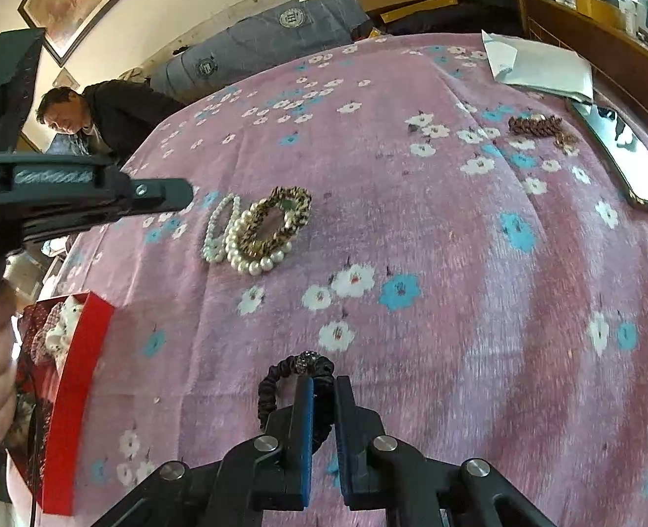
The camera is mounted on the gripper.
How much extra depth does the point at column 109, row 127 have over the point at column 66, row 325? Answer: Depth difference is 0.751 m.
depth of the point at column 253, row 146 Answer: It's roughly 0.331 m from the lens.
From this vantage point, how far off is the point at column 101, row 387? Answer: 0.205 m from the camera.
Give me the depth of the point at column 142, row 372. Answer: Close to 0.197 m.
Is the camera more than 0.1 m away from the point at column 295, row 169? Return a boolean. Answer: True
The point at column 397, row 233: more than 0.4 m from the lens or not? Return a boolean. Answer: False
